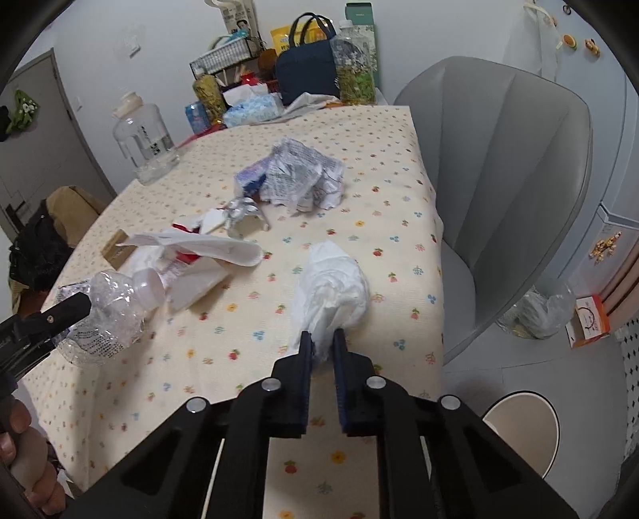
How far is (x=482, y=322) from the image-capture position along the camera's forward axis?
392mm

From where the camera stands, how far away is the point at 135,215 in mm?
334

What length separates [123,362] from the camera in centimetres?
15.5

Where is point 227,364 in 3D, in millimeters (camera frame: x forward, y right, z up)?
(145, -60, -59)

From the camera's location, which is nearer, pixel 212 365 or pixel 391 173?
pixel 212 365

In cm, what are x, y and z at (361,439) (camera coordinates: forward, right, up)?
(10.5, 2.2, -8.6)

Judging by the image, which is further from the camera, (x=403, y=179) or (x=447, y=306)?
(x=447, y=306)

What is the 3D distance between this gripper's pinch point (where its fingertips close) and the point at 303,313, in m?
0.025

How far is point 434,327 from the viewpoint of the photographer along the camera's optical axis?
0.141m

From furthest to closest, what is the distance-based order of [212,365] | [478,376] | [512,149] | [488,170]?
[478,376], [488,170], [512,149], [212,365]

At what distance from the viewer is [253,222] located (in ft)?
0.698

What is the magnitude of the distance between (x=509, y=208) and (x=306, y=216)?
381mm

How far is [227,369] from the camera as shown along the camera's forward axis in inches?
5.61

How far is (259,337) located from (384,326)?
0.262 feet

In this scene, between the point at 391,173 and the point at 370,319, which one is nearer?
the point at 370,319

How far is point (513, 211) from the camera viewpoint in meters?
0.324

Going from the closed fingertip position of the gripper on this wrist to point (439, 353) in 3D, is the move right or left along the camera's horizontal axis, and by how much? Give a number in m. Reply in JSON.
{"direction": "right", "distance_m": 0.072}

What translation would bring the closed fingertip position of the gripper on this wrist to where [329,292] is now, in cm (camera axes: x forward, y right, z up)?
(1.1, 0.4, 2.6)

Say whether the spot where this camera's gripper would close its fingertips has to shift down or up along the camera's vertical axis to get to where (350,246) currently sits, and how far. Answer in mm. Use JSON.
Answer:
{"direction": "up", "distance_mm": 57}

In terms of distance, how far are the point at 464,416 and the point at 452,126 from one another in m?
0.556

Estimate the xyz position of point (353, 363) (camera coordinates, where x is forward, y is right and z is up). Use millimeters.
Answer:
(92, 13, -35)

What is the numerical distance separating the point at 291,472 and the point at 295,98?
713 mm

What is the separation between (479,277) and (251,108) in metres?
0.641

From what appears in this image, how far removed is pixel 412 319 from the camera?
0.143 metres

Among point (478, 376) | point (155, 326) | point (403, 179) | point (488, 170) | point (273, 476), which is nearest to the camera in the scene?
point (273, 476)

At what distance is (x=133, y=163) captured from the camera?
1.275 ft

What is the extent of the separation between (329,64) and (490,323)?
27.06 inches
